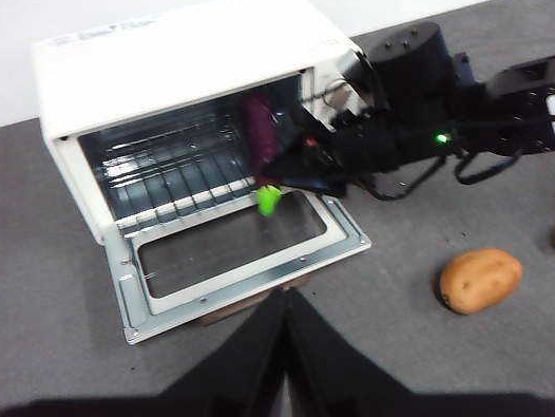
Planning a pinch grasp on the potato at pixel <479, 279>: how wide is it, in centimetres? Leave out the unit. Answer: 6.0
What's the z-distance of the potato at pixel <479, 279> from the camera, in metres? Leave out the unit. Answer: 0.515
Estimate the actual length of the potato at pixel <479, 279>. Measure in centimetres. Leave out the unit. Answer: 9.2
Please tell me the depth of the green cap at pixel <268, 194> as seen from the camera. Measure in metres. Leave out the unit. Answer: 0.560
